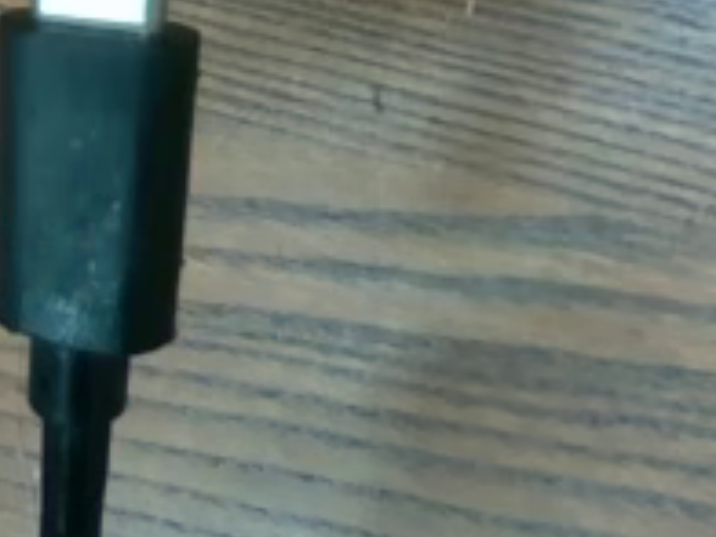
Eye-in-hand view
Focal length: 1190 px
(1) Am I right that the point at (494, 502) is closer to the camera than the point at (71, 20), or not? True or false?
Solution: false
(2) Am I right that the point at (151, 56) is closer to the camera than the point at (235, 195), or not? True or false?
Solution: true
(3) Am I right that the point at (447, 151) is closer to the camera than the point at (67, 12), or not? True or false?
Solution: false
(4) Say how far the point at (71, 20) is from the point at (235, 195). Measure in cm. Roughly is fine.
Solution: 16 centimetres
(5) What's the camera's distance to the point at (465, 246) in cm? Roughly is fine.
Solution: 23 centimetres
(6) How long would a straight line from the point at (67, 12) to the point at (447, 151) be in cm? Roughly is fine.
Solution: 15 centimetres
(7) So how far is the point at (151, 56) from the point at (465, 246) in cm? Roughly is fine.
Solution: 16 centimetres
